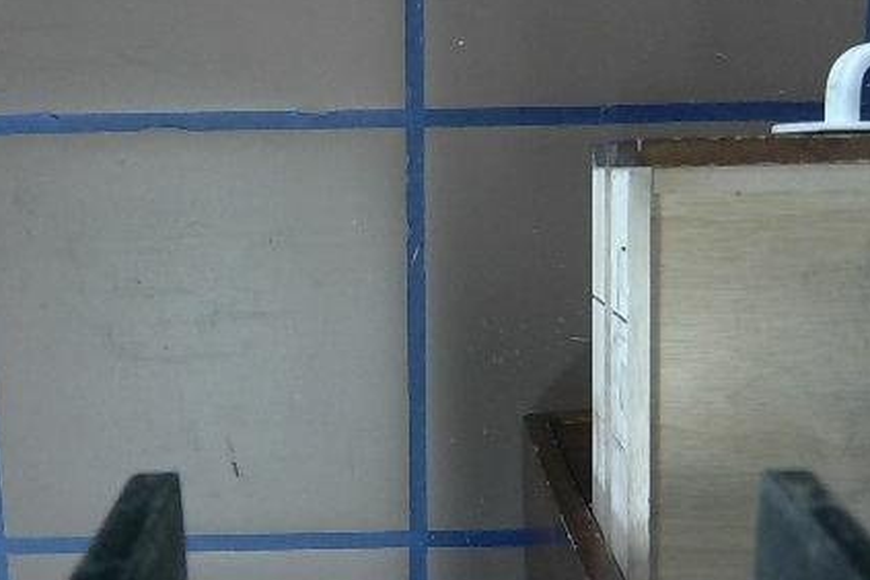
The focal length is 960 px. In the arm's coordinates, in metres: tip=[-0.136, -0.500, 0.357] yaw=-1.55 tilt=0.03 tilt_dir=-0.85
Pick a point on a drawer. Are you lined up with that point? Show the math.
Drawer: pixel (838, 352)
Going straight down, the gripper lands at: (421, 198)
Offset right in the picture: about 0.167 m
Offset up in the picture: about -0.049 m
Picture right, in the arm's axes = (cos(yaw), sin(yaw)) = (cos(-1.55), sin(-1.55)) = (0.021, -1.000)
Picture up, in the arm's axes = (-sin(yaw), cos(yaw)) = (1.000, 0.021)
Move = offset right * picture right + offset up * picture up = 0.167 * (0.021, -1.000) + (-0.049) * (1.000, 0.021) = (-0.045, -0.168) m
Goal = tip + move = (-0.136, -0.500) + (-0.045, -0.168) = (-0.181, -0.668) m
Distance to move = sqrt((-0.045)^2 + (-0.168)^2) = 0.174 m
Lined up (within 0.02 m)? 0.174 >= 0.02, so no
